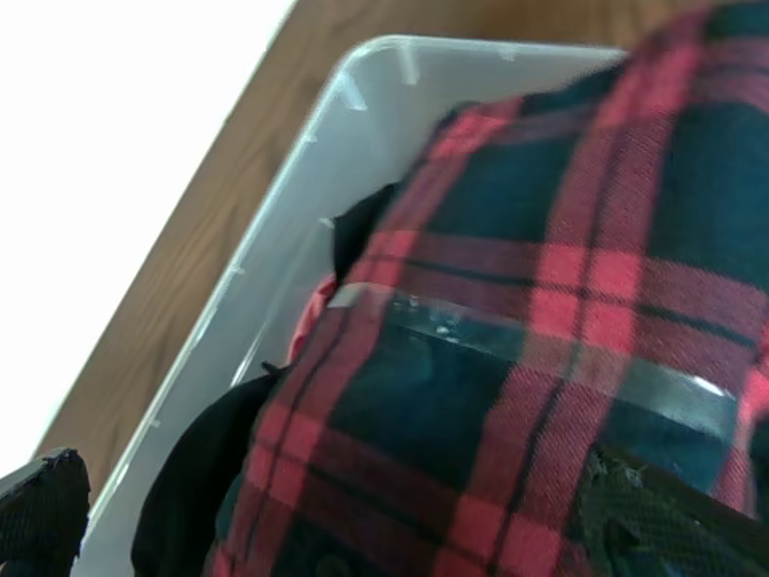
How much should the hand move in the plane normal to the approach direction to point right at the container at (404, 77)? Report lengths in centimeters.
right by 4.6 cm, up by 5.1 cm
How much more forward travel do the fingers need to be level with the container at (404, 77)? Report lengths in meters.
0.233 m
